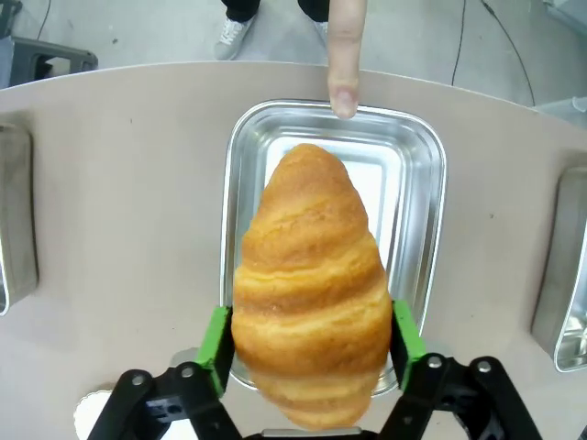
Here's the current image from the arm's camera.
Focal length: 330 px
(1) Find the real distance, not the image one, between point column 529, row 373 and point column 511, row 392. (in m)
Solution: 0.278 meters
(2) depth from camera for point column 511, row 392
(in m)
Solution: 0.075 meters
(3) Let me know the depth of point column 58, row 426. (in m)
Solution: 0.302 meters
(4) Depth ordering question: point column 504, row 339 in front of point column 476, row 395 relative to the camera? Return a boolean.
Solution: false
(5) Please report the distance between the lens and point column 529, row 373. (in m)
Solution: 0.258 meters
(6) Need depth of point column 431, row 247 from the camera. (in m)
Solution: 0.194 meters
